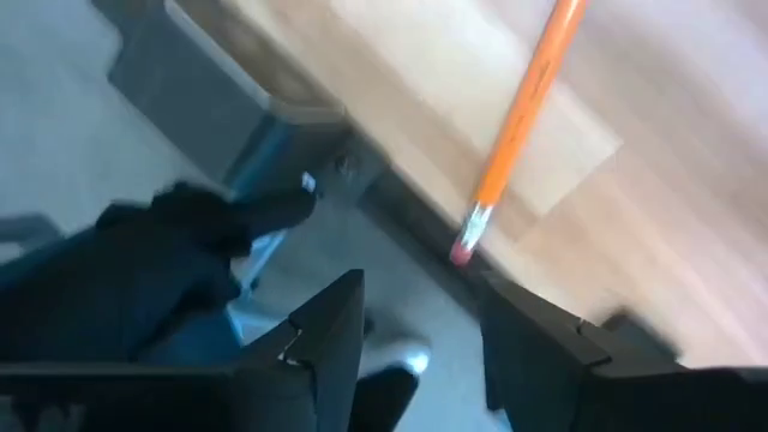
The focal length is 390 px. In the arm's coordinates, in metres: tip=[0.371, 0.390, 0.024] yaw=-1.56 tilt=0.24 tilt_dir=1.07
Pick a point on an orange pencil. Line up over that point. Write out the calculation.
Orange pencil: pixel (516, 138)
Going straight down, the gripper lands at: (432, 249)
Error right in the image ≈ 0.025 m
Error up in the image ≈ 0.039 m
Image right, in the arm's axes = (cos(yaw), sin(yaw)) = (cos(-1.56), sin(-1.56)) = (0.011, -1.000)
Image up, in the arm's axes = (-sin(yaw), cos(yaw)) = (1.000, 0.011)
Move = error right × image right + error up × image up = 0.025 × (0.011, -1.000) + 0.039 × (1.000, 0.011) = (0.039, -0.025) m
New position = tip + move = (0.371, 0.390) + (0.039, -0.025) = (0.410, 0.365) m
Distance to move = √(0.039² + (-0.025)²) = 0.046 m
Lined up already (within 0.02 m)? 0.046 ≥ 0.02, so no
